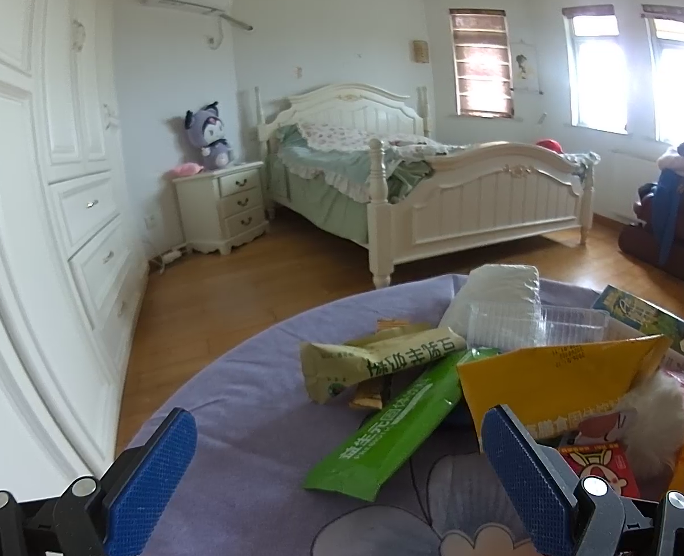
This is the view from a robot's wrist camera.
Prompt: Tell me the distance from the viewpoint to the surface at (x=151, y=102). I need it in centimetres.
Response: roughly 209.4 centimetres

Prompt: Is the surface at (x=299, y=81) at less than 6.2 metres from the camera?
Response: yes

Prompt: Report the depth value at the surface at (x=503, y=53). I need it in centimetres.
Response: roughly 313.5 centimetres

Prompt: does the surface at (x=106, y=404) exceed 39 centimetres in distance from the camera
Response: yes

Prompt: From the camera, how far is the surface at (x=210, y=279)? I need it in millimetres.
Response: roughly 2061 millimetres

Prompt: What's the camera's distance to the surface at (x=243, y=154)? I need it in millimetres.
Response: roughly 3034 millimetres

